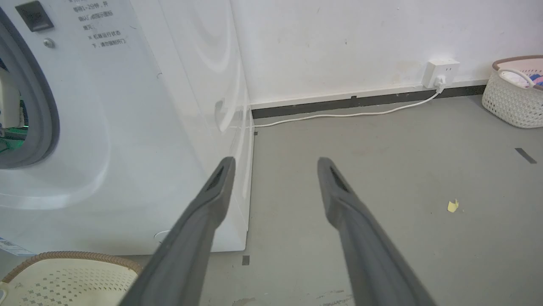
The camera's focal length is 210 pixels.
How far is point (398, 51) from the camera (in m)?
0.677
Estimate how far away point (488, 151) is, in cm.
59.2
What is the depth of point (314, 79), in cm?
73.7
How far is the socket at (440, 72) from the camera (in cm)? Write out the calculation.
Real span ≈ 11.3 cm
Edge pixels: (424, 74), (457, 72)
Apparent span = √((457 - 424)² + (74 - 72)²) = 33 px
Depth = focal length × real span / apparent span = 210 × 11.3 / 33 = 71.9 cm
